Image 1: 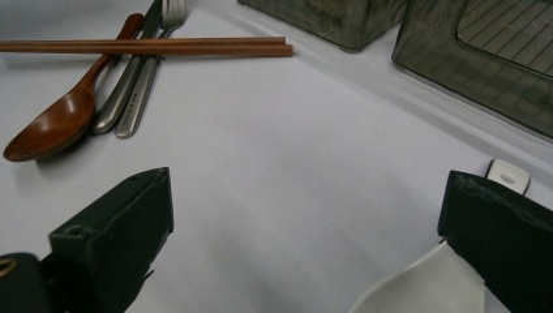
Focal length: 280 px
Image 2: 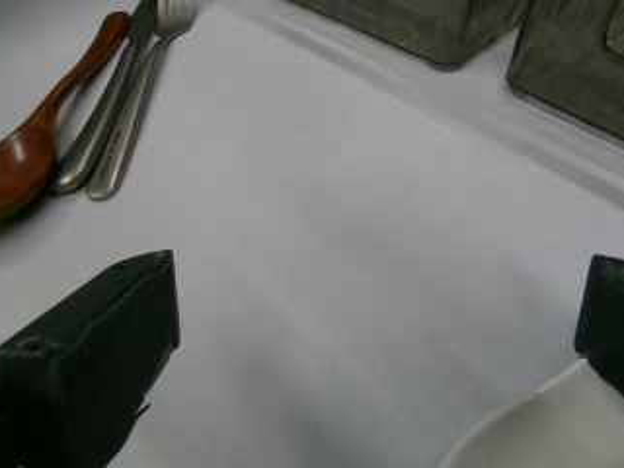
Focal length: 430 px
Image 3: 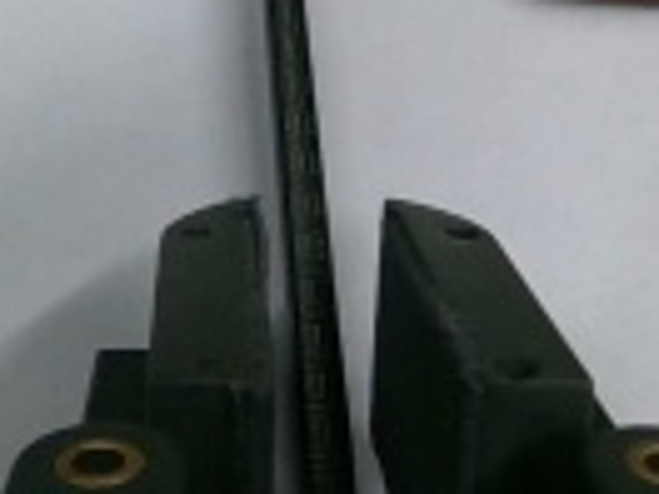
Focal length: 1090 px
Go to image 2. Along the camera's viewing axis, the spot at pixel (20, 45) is 10.7 in out.
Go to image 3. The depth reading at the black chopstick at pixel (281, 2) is 5.3 in.
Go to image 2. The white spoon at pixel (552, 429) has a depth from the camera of 3.8 in.
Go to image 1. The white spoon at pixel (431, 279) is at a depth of 4.2 in.
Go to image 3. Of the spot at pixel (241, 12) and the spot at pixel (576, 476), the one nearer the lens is the spot at pixel (576, 476).
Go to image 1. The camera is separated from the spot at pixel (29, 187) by 6.3 in.
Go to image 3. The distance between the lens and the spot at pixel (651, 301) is 5.0 in.
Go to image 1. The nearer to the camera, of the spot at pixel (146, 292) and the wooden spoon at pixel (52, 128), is the spot at pixel (146, 292).
